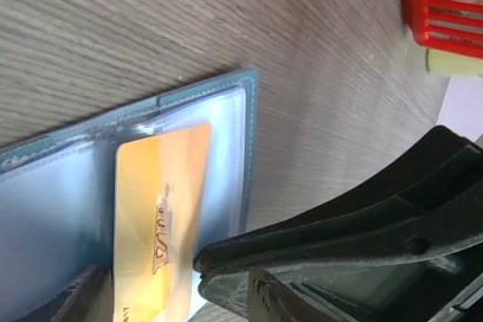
Prompt: Of left or right, which half of the picture contains the orange-tan credit card at column 159, row 168? Format: JSON
Response: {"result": "left"}

Prompt: If you ran np.fliplr on the photo, which side would the orange-tan credit card at column 159, row 168 appear on, right or left? Format: JSON
Response: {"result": "right"}

